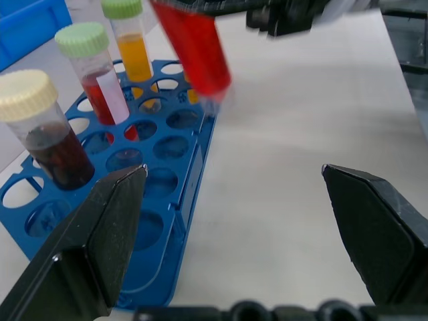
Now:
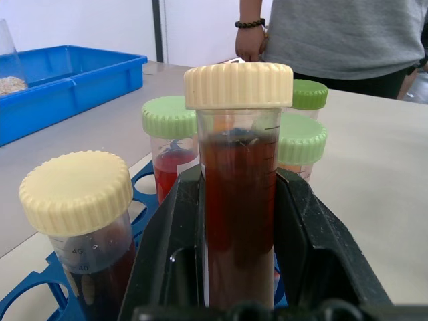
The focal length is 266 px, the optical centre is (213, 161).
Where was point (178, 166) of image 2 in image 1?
[97, 78]
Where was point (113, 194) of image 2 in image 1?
[41, 91]
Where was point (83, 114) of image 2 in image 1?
[20, 62]
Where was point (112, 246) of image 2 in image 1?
[55, 129]
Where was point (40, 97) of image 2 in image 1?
out of view
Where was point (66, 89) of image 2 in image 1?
out of view
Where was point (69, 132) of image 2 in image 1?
hidden
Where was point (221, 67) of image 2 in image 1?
out of view
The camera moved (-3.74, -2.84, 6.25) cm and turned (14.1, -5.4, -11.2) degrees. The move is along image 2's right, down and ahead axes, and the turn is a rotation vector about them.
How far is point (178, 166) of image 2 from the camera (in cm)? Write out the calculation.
Same point in image 1: (97, 78)
Lens distortion: small
Corrected for the turn = (97, 78) rotated by (-14.1, 5.4, 11.2) degrees = (141, 131)
Parallax in x = 141 - 178 = -37 px
Pixels from centre = 141 - 213 = -72 px
Depth = (focal length * move right - pixels from centre * move ahead) / parallax = (266 * (-3.74) - (-72) * 6.25) / (-37) = (-994.84 - (-450)) / (-37) = -544.84 / (-37) = 14.7 cm
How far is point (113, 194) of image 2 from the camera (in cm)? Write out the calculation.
Same point in image 1: (41, 91)
Lens distortion: small
Corrected for the turn = (41, 91) rotated by (-14.1, 5.4, 11.2) degrees = (90, 133)
Parallax in y = 133 - 194 = -61 px
Pixels from centre = 133 - 161 = -28 px
Depth = (focal length * move down - pixels from centre * move ahead) / parallax = (266 * (-2.84) - (-28) * 6.25) / (-61) = (-755.44 - (-175)) / (-61) = -580.44 / (-61) = 9.5 cm
